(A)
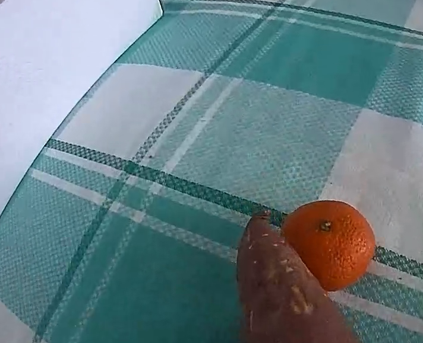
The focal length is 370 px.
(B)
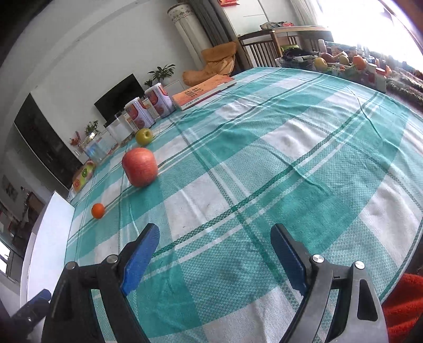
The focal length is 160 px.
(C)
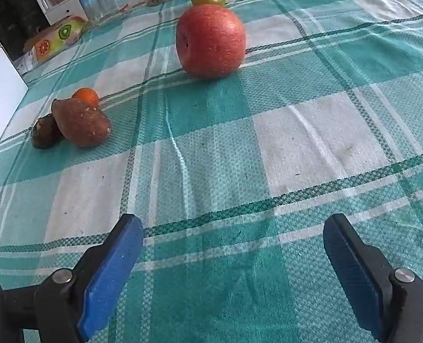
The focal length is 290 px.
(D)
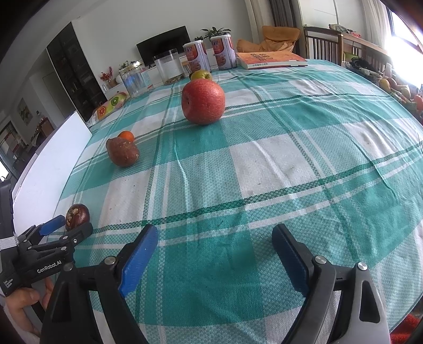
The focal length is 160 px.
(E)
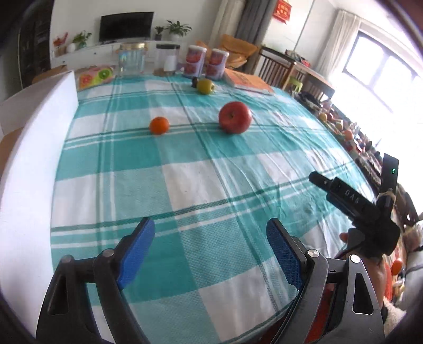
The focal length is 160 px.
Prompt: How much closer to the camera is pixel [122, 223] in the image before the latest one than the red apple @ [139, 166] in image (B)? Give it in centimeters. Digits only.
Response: 8

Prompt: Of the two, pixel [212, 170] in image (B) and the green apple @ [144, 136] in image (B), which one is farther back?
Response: green apple @ [144, 136] in image (B)

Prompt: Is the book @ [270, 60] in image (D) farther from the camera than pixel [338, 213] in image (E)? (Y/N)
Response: Y

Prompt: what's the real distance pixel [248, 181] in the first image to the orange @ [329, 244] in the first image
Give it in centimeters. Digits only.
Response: 6

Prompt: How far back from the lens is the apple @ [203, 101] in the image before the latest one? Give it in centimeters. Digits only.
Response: 20

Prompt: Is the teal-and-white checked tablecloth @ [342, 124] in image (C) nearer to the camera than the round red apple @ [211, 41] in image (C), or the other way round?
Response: teal-and-white checked tablecloth

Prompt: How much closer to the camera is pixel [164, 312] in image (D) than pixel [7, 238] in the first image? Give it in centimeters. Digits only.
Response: 11

